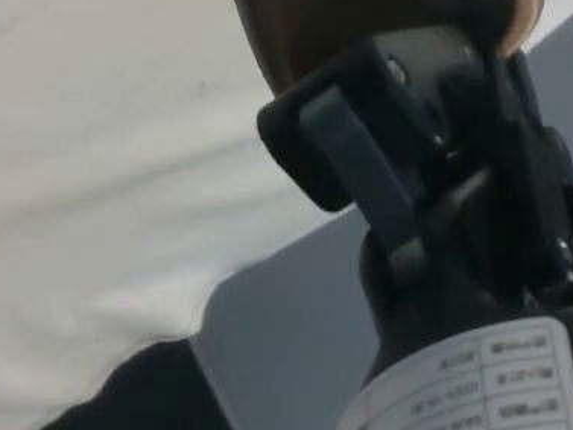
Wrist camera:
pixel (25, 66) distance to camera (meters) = 0.384
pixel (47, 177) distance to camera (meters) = 0.473
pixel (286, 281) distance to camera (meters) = 1.389
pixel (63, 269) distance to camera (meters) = 0.581
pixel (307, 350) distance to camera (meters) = 1.375
